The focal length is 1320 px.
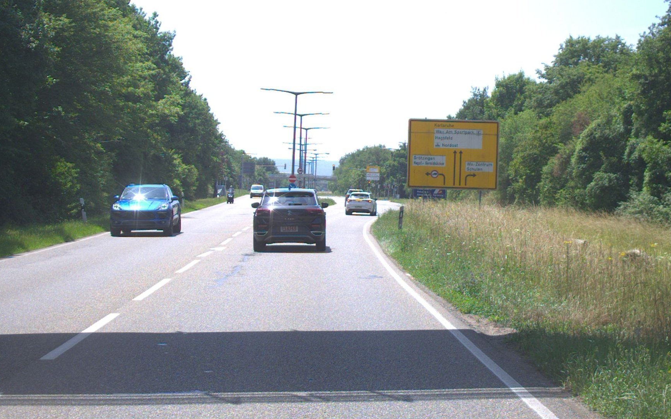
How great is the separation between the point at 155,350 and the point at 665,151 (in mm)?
58962

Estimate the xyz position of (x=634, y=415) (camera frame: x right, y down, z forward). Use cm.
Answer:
(194, 133, 862)

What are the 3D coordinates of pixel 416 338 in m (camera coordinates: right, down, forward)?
(0.82, 1.30, 13.40)

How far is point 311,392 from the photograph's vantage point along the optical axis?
32.1 ft

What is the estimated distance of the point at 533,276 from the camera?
21132 millimetres

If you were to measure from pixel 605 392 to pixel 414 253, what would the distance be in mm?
19577

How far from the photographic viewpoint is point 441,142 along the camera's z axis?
5977 centimetres

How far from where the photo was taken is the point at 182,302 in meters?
17.1

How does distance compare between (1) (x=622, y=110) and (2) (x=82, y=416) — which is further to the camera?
(1) (x=622, y=110)

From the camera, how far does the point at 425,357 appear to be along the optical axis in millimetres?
12032

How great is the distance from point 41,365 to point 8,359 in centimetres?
54

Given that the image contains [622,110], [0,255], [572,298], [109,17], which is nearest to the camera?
[572,298]

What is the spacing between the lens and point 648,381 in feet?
30.4

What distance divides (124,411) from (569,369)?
11.7 ft

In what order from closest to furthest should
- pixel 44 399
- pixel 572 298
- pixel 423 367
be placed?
pixel 44 399, pixel 423 367, pixel 572 298

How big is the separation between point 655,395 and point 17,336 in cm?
692

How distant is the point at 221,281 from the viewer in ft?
69.9

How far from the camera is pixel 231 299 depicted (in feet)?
59.3

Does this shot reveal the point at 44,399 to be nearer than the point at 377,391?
Yes

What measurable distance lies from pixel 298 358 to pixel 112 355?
1.66 metres

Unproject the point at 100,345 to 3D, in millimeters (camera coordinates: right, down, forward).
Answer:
(-2235, 1284, 12548)

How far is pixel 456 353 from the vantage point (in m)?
12.3

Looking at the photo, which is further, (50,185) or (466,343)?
(50,185)
